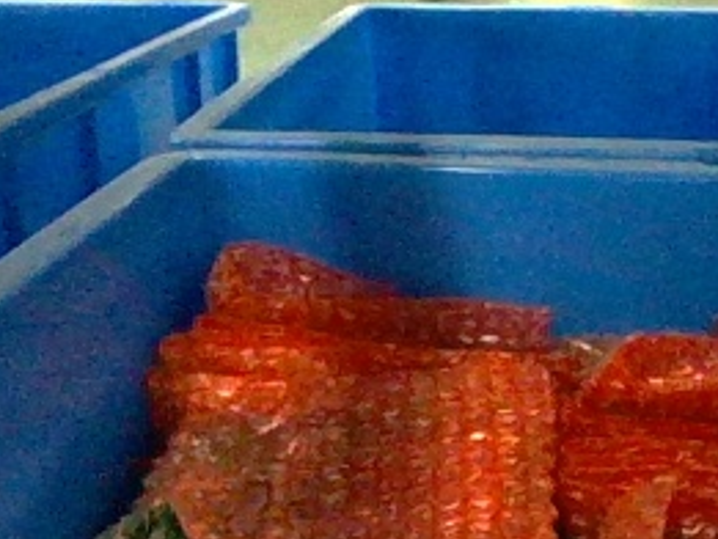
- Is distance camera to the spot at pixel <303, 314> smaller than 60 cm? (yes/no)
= yes
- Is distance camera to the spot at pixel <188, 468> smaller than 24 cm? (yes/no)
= no
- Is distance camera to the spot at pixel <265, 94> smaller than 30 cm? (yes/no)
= no
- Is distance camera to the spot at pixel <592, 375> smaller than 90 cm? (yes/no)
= yes
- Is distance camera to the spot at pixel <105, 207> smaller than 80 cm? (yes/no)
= yes
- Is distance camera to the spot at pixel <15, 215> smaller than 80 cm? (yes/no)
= yes
